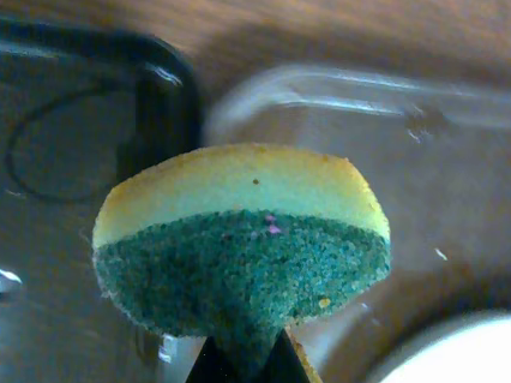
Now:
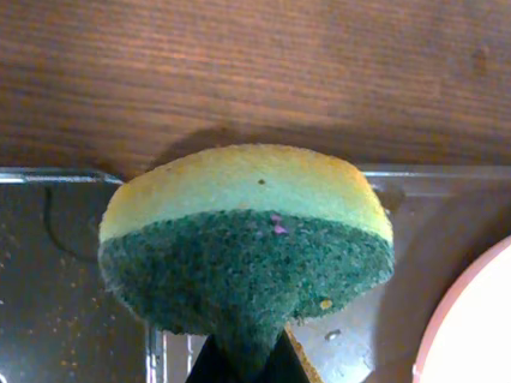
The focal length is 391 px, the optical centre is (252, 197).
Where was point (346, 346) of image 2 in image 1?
hidden
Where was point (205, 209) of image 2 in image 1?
moved
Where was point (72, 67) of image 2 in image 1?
out of view
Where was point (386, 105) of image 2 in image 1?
[441, 19]
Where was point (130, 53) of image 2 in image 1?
out of view
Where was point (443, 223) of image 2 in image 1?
[477, 153]
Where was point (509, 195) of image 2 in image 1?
out of view
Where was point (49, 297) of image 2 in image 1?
[67, 193]
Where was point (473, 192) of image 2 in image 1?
[510, 124]
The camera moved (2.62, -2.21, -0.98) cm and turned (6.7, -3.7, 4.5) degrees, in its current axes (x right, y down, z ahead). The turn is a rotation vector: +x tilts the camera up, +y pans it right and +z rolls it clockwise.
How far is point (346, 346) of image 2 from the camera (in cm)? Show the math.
In image 1: hidden, so can't triangulate
Estimated depth ~ 20.0 cm
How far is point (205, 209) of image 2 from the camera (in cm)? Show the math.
In image 1: it moved, so can't triangulate
Estimated depth ~ 6.3 cm
